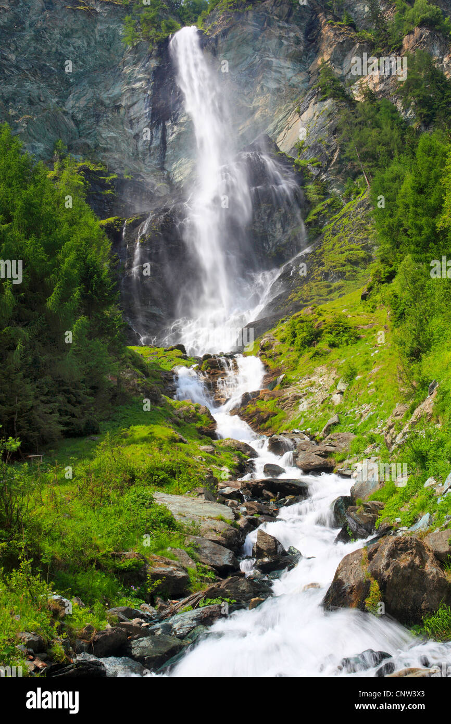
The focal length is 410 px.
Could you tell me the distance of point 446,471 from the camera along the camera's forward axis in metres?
8.94

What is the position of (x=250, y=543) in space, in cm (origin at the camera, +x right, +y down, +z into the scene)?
(71, 519, 1183)

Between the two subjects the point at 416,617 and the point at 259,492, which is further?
the point at 259,492

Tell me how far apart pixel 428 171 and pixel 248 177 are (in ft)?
158

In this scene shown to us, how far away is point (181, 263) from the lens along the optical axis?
5862 cm

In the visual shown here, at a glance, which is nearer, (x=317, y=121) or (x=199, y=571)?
(x=199, y=571)

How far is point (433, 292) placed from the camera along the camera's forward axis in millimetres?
16281

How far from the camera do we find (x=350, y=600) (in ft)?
24.9

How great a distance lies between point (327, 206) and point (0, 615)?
63.4 metres

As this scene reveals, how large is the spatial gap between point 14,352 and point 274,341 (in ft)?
84.3

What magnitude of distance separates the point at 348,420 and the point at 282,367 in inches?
510

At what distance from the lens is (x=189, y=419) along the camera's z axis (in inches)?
991

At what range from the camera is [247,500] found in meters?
15.3

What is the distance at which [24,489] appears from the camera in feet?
25.8

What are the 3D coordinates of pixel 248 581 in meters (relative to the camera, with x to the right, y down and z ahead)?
(0.54, 5.09, 9.62)

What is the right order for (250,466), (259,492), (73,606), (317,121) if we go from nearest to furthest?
(73,606)
(259,492)
(250,466)
(317,121)

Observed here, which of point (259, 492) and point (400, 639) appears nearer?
point (400, 639)

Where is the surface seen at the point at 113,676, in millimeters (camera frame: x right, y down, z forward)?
(-1599, 4500, 5926)

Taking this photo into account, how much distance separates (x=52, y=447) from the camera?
14867mm

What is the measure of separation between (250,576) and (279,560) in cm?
103

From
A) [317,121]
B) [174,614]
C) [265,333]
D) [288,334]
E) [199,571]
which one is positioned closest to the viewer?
[174,614]

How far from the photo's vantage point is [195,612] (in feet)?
26.3

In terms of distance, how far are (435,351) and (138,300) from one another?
47.0 meters
